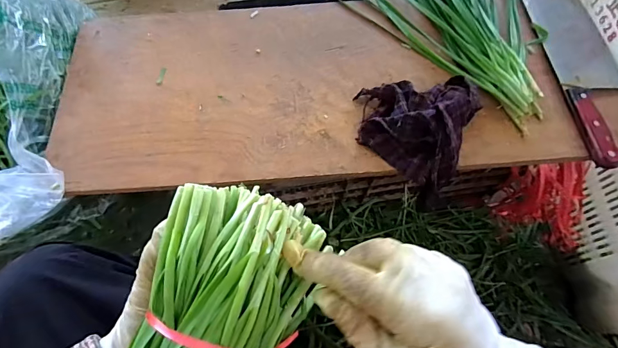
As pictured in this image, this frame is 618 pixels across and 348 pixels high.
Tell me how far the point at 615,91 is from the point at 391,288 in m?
0.517

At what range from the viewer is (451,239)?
2.202 feet

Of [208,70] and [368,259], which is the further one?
[208,70]

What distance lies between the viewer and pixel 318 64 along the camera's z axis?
0.531m

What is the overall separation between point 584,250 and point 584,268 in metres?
0.032

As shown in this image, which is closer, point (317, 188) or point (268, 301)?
point (268, 301)

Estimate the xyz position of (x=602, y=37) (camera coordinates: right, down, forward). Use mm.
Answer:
(442, -209, 570)

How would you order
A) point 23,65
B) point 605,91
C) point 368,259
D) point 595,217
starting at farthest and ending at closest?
1. point 595,217
2. point 605,91
3. point 23,65
4. point 368,259

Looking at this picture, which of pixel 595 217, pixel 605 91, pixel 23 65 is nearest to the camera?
pixel 23 65

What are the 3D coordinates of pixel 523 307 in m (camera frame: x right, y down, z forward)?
(0.353, 0.218, 0.649)

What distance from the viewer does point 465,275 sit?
0.753ft

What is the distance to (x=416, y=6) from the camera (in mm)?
567

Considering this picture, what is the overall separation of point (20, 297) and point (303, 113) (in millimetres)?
358

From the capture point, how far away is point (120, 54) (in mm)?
519

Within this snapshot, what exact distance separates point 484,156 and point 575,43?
0.292 metres

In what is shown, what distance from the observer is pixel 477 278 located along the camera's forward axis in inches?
24.61

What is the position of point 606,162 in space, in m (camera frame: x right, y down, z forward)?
(0.350, -0.016, 0.458)

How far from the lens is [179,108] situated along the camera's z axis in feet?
1.611

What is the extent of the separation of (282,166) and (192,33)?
0.270 m

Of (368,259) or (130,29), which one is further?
(130,29)

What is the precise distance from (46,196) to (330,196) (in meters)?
0.384

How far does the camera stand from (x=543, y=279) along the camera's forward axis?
0.707 metres

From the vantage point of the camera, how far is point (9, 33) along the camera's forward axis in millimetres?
415
